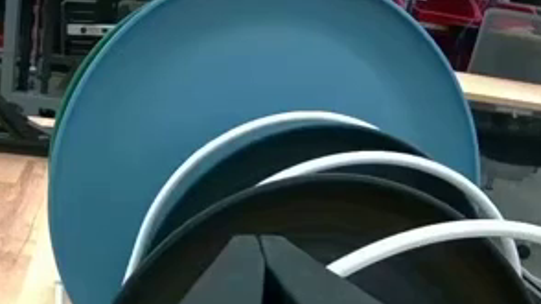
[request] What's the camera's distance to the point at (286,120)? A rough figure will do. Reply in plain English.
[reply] The point at (286,120) sits about 29 centimetres away.
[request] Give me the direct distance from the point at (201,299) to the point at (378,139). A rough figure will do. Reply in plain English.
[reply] About 22 centimetres, straight-line.
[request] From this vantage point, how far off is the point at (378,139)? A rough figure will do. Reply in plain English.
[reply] About 29 centimetres from the camera.
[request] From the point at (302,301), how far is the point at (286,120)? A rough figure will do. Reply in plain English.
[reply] roughly 22 centimetres
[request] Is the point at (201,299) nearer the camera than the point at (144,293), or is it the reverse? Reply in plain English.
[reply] the point at (201,299)
